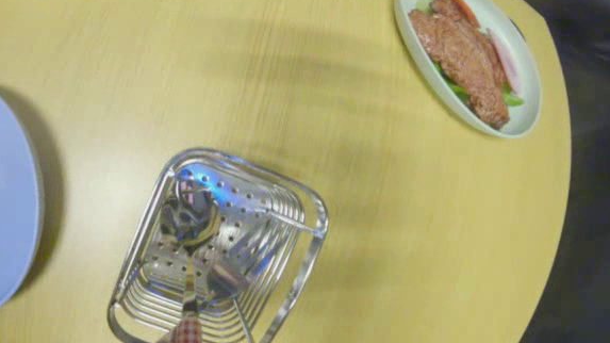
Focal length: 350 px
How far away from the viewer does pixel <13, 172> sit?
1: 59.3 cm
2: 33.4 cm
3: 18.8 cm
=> 3
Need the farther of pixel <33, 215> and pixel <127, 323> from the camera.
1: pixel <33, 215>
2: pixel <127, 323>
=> 2
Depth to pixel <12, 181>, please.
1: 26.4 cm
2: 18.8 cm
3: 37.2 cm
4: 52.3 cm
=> 2
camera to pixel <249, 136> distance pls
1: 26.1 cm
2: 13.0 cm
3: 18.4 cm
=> 1
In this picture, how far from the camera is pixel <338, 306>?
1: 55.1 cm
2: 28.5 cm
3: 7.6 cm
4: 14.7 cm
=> 2
